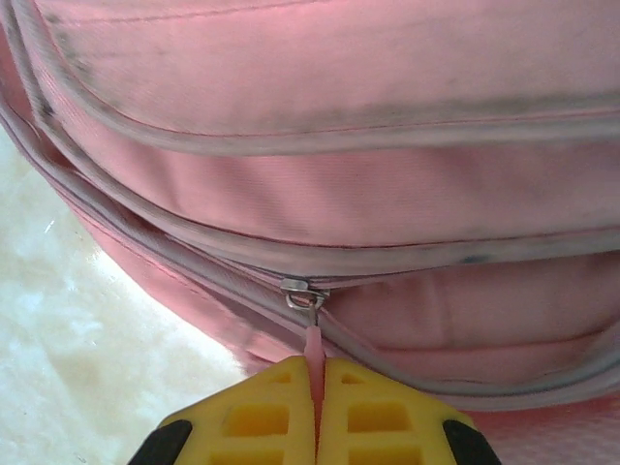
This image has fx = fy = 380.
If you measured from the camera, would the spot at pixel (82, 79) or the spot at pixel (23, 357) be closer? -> The spot at pixel (82, 79), it seems.
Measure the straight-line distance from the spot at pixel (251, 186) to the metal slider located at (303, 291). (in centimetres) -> Just about 3.4 cm.
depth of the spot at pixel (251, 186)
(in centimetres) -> 10.6 cm or so.
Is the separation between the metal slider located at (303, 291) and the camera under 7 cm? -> No.
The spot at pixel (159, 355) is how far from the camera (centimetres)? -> I'd estimate 17.3 cm.
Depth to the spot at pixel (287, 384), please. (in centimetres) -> Its depth is about 7.8 cm.
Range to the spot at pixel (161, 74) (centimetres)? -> That's 10.4 cm.
